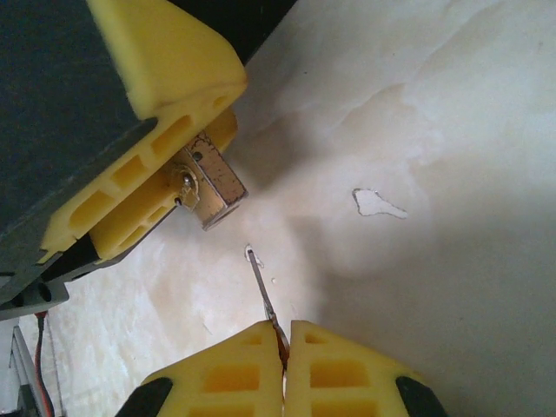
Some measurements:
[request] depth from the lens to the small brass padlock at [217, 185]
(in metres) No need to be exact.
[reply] 0.09 m
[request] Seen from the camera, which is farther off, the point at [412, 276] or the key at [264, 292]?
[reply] The key at [264, 292]
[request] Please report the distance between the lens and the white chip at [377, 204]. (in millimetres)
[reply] 88 mm
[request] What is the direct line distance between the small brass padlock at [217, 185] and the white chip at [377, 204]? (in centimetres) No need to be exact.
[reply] 4 cm
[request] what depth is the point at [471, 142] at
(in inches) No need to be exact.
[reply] 3 in
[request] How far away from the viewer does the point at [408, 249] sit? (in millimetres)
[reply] 81 mm
